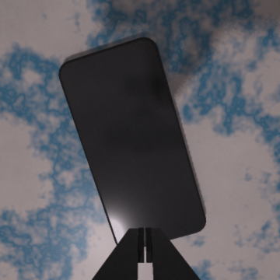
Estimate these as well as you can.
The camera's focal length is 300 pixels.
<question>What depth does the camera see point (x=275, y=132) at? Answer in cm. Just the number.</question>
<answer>21</answer>
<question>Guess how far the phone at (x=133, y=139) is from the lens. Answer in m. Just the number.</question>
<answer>0.20</answer>
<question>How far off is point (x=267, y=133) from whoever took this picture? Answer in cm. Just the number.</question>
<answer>21</answer>
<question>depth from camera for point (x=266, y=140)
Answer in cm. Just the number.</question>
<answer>21</answer>
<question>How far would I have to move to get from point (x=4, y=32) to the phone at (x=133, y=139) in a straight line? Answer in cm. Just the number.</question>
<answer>11</answer>
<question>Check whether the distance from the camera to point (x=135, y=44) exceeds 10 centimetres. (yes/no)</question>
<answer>yes</answer>
